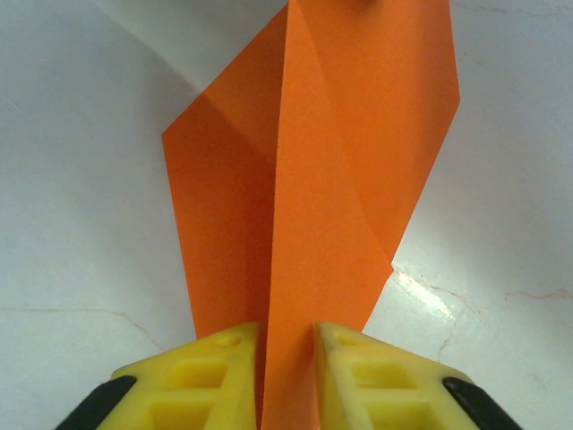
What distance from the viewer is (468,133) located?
0.165 metres

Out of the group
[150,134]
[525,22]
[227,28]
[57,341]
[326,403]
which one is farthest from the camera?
[525,22]

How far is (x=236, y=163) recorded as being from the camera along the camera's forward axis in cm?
12.6

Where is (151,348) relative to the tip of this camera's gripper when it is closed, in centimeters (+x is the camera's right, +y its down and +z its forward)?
(-4.1, 0.7, 1.1)

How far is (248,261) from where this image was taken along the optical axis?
0.114 m

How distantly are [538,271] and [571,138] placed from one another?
84 millimetres

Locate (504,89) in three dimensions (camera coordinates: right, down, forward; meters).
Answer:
(0.115, -0.066, 0.183)

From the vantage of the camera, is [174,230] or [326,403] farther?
[174,230]

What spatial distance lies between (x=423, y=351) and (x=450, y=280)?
3.0 cm

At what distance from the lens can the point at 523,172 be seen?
0.539ft

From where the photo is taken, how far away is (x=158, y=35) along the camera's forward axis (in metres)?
0.146

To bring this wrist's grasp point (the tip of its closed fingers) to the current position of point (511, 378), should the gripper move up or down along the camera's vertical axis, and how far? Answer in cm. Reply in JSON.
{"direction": "down", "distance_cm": 2.6}

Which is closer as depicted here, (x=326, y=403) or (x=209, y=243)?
(x=326, y=403)

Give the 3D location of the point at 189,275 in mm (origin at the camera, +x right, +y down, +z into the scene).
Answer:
(-31, 20, 114)

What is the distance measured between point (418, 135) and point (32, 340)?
0.505ft

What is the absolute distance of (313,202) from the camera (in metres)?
0.100

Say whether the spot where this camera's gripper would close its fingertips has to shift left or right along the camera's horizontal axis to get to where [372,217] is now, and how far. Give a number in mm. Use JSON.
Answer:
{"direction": "right", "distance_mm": 31}

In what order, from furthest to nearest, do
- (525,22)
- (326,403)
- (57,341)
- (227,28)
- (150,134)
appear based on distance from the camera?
(525,22)
(227,28)
(150,134)
(57,341)
(326,403)

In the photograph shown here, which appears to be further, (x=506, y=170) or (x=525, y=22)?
(x=525, y=22)

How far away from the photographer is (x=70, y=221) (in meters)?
0.113

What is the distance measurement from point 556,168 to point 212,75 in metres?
0.168

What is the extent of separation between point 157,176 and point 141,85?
0.040 metres

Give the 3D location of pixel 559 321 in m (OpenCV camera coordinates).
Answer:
(0.110, 0.042, 0.139)

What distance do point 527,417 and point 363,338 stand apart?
90 millimetres

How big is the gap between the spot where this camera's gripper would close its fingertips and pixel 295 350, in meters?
0.005

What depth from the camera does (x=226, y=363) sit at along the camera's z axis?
0.070 metres

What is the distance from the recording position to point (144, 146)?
127 millimetres
